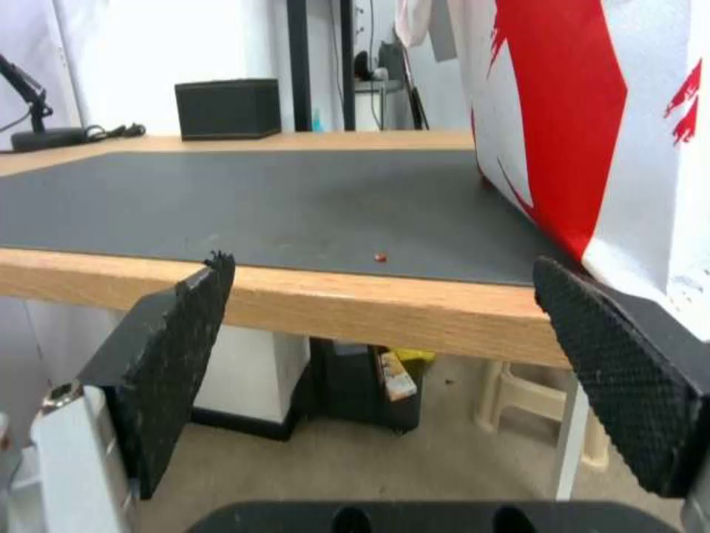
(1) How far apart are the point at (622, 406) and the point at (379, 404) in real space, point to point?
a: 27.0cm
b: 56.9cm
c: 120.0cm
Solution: c
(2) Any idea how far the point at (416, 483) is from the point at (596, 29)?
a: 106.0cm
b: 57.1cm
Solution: a
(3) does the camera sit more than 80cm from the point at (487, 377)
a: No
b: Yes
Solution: b
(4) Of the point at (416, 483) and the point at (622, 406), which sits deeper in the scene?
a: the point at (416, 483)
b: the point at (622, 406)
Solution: a
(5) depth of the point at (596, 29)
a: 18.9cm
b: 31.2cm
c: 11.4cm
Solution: a
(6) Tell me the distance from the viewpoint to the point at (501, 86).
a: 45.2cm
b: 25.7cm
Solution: b
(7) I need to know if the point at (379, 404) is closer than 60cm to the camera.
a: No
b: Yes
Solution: a
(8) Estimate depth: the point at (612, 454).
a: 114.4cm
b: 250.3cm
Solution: a
